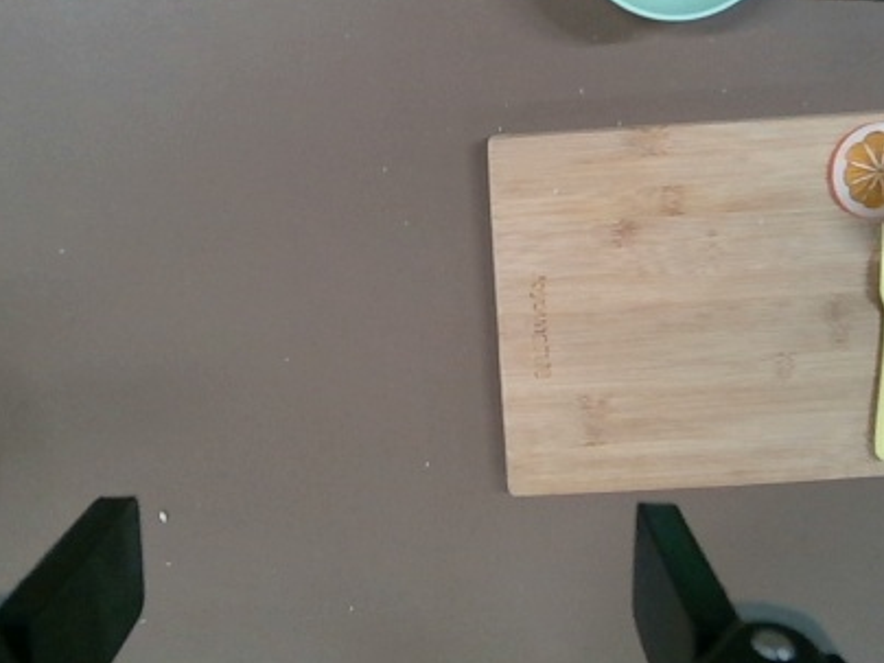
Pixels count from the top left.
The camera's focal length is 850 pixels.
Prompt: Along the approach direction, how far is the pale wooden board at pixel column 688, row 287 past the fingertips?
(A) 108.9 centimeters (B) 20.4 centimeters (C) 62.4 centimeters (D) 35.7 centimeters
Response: D

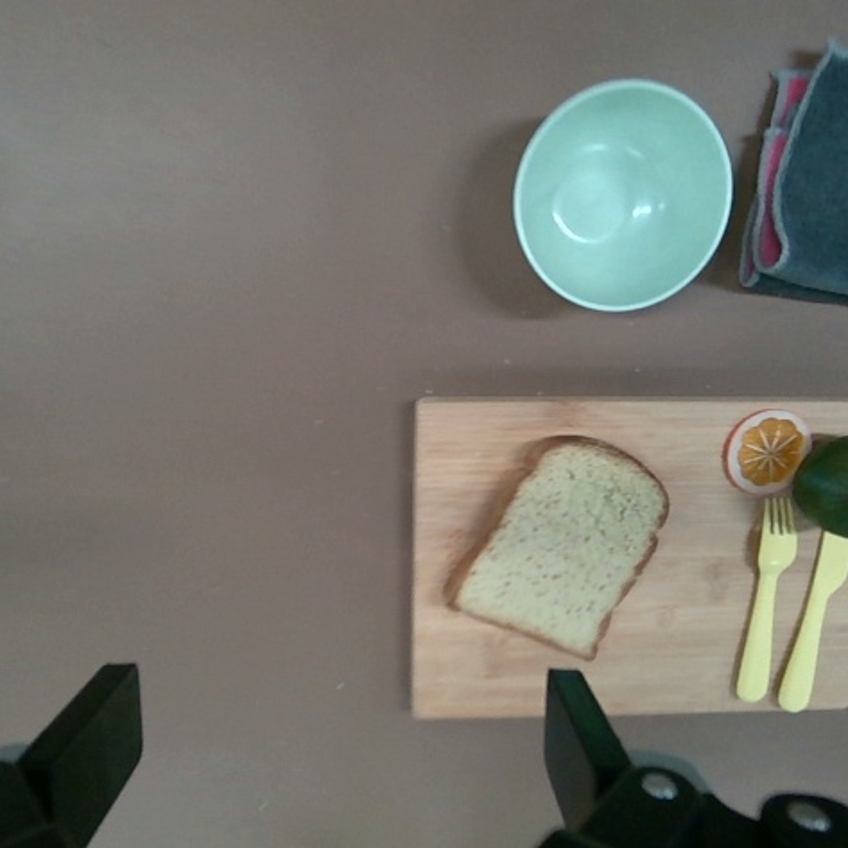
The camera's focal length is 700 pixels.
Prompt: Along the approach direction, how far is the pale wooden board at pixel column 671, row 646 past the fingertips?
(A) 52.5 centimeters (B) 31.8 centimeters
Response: B

